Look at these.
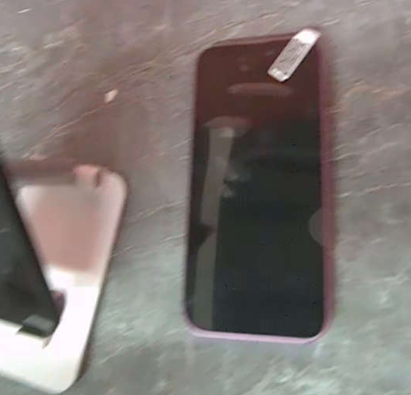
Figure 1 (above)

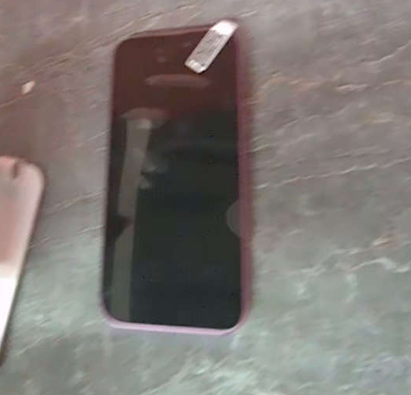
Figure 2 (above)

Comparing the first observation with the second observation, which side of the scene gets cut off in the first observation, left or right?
right
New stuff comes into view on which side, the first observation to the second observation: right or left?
right
